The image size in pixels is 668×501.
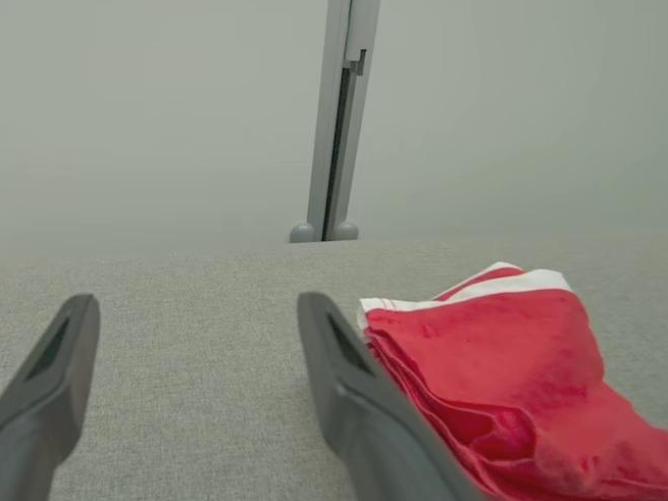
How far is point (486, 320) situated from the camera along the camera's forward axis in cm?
28.1

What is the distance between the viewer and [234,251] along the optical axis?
1.521 feet

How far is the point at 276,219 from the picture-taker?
83.0 centimetres

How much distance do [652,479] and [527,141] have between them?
75.8 cm

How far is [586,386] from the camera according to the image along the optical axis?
281mm

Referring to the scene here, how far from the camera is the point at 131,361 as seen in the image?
0.297 m

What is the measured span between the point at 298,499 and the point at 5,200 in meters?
0.674

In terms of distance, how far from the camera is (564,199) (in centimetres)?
97.2

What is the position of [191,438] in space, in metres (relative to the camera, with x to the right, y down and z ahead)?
(-0.074, 0.099, 0.252)

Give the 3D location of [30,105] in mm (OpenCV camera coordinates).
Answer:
(-416, -205, 626)

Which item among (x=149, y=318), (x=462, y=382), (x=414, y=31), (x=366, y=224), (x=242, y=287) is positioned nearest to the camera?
(x=462, y=382)

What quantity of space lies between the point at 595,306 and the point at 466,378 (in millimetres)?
229

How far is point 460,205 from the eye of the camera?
918 mm

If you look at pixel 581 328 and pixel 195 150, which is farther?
pixel 195 150

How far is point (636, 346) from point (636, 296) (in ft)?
0.275

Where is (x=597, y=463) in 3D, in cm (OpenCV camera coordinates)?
(9.2, 7.7, 20.0)

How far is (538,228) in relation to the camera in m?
0.988

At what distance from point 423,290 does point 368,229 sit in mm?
477

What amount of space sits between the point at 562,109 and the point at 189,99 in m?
0.580

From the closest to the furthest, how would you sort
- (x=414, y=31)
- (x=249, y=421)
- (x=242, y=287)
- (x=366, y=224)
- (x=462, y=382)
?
(x=462, y=382) → (x=249, y=421) → (x=242, y=287) → (x=414, y=31) → (x=366, y=224)

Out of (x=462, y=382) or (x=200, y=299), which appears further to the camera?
(x=200, y=299)

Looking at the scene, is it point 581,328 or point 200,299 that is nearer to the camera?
point 581,328

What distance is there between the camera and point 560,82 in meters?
0.862
